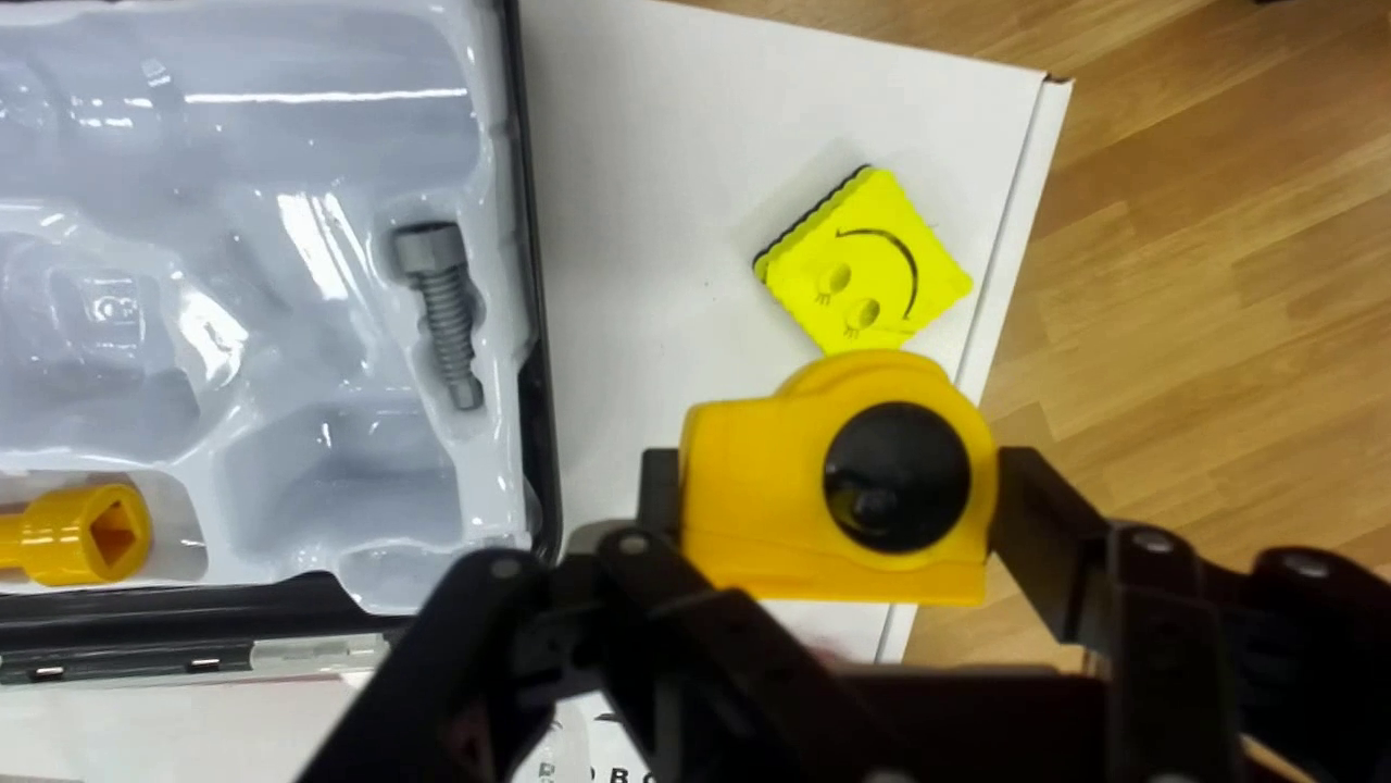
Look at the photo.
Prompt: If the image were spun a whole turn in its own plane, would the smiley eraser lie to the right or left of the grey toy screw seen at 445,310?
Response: right

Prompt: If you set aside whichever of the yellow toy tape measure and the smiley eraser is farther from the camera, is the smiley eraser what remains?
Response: no

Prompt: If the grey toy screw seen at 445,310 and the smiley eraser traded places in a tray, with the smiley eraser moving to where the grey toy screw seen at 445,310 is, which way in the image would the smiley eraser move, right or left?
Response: left

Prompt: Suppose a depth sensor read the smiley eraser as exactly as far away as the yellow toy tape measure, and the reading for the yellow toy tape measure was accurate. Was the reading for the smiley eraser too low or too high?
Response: too low

